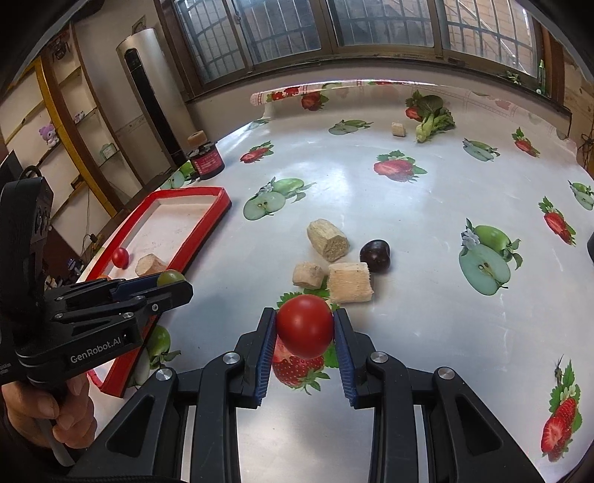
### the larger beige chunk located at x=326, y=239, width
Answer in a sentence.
The larger beige chunk located at x=326, y=239 has a width of 0.03m.

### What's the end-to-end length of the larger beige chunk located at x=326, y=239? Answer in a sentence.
The overall length of the larger beige chunk located at x=326, y=239 works out to 0.04m.

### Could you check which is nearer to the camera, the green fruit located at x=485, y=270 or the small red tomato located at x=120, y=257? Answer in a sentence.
In the comparison between the green fruit located at x=485, y=270 and the small red tomato located at x=120, y=257, the closer to the camera is the green fruit.

